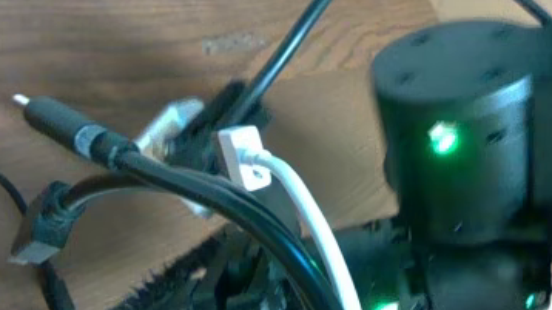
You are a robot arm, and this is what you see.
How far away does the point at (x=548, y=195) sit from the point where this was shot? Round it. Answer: 0.15 metres
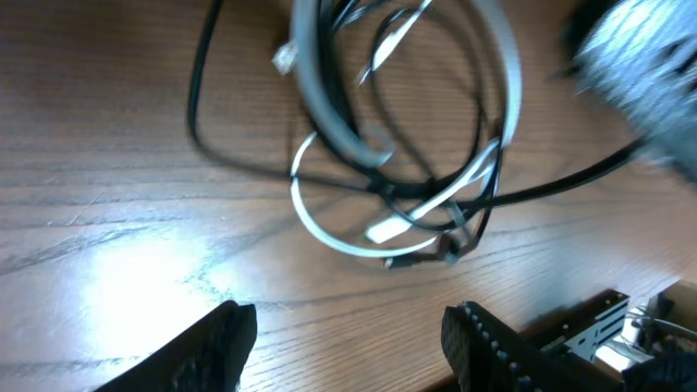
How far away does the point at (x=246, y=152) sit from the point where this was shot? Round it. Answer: 0.20 metres
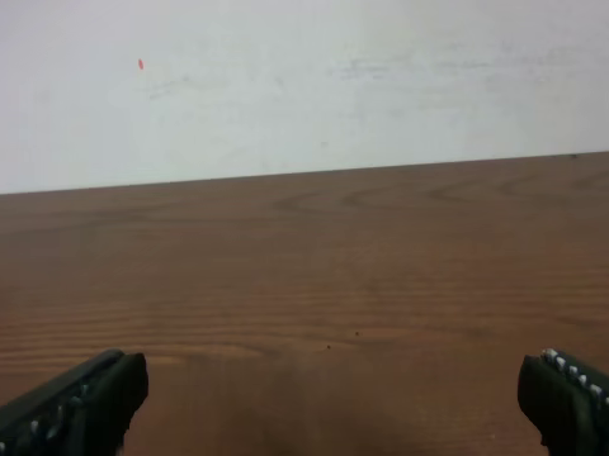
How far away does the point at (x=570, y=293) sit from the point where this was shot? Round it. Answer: 0.35 metres
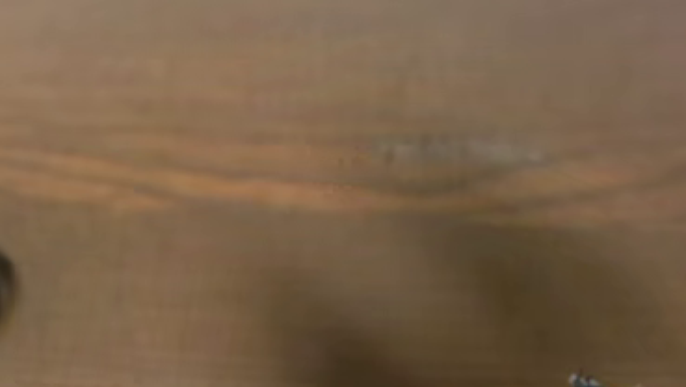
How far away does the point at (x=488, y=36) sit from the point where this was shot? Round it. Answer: 0.38 metres
